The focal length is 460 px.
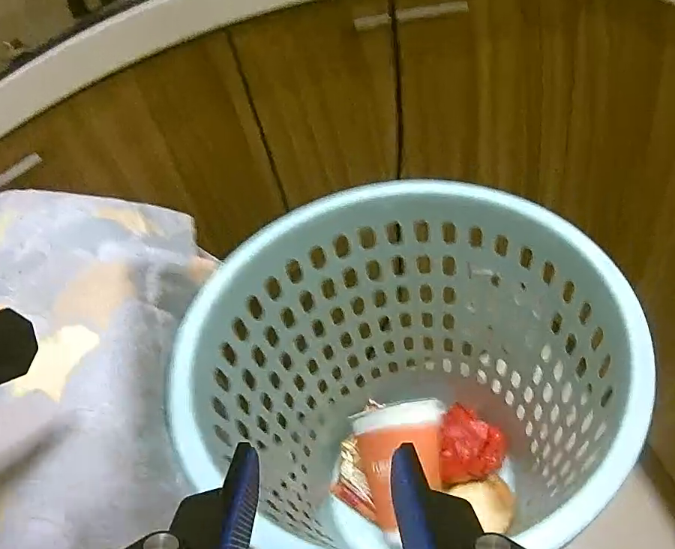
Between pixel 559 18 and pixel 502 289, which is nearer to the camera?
pixel 502 289

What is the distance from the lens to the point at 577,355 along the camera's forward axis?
10.88 inches

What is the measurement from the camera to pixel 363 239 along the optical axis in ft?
1.18

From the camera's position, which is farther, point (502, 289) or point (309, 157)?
point (309, 157)

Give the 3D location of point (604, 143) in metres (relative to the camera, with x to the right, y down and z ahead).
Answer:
(0.387, -0.207, 0.581)

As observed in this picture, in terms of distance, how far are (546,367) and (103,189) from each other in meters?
0.48

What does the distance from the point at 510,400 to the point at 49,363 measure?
360 millimetres

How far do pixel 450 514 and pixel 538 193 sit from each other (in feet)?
2.40

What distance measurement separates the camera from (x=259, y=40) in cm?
43.9

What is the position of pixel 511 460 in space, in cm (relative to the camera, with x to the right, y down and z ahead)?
(16.7, 17.0, 38.8)

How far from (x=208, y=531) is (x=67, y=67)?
45.9 cm

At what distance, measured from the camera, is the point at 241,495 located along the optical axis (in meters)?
0.09

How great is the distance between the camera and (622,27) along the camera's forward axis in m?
0.44

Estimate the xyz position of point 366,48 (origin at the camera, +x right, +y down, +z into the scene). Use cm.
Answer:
(3.3, -25.9, 48.1)

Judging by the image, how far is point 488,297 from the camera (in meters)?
0.36

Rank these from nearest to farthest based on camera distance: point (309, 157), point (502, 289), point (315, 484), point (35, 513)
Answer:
point (35, 513) < point (502, 289) < point (315, 484) < point (309, 157)

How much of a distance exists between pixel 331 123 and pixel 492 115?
23.2 cm

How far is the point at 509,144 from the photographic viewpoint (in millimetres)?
635

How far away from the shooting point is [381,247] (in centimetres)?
35.9

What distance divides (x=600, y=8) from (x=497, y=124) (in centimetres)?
23.7

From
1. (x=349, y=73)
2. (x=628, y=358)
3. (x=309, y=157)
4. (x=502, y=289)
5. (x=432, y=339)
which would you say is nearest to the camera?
(x=628, y=358)

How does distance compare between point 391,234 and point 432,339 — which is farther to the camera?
point 432,339

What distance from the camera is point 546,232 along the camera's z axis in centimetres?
28.2
